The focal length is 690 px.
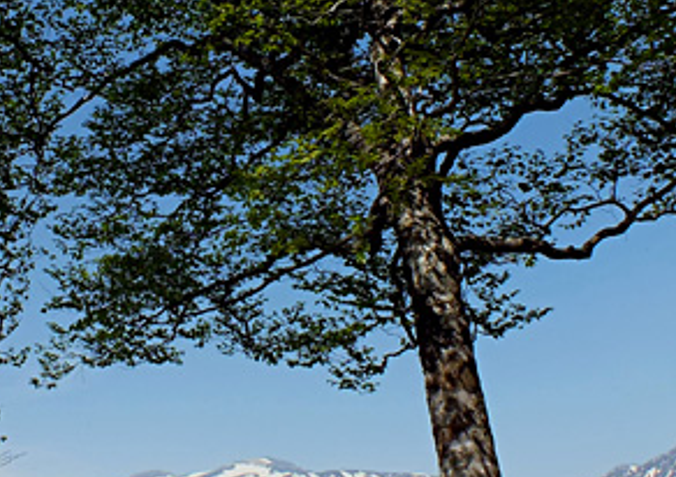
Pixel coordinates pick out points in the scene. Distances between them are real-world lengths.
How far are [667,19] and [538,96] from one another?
1466 millimetres

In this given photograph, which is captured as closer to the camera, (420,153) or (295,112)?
(420,153)

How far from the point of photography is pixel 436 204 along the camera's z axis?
8.83 m

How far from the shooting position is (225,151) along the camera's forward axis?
9987 mm

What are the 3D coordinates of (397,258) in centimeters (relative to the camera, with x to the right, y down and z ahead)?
(64, 20, 907)

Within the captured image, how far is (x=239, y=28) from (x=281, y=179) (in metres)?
2.25

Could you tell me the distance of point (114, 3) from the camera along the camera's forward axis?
860 cm

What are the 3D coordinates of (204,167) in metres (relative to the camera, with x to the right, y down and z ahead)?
(-1.98, -1.05, 10.01)

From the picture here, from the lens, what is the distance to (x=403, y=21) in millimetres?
8793

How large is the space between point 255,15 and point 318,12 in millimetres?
804

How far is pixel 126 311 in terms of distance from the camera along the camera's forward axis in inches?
377

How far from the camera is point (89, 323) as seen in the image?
9.55 metres

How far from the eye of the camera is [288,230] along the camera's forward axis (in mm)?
7864

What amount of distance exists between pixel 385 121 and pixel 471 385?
2.82m

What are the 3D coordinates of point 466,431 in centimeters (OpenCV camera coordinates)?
(113, 181, 746)

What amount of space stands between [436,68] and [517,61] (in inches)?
90.6

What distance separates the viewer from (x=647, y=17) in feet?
24.3

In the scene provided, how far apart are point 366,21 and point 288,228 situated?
2451mm

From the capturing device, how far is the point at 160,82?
9554 millimetres
